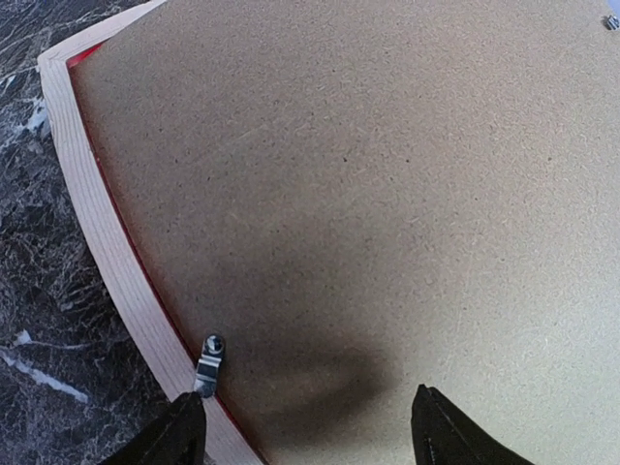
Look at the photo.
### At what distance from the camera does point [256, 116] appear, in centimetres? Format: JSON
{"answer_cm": 12.2}

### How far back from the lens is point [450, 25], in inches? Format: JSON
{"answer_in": 5.0}

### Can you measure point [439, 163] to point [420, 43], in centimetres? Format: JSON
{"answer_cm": 5.9}

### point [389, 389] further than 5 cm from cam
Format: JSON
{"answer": true}

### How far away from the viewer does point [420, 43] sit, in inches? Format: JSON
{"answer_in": 4.9}

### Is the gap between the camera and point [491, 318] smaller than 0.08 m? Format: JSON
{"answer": false}

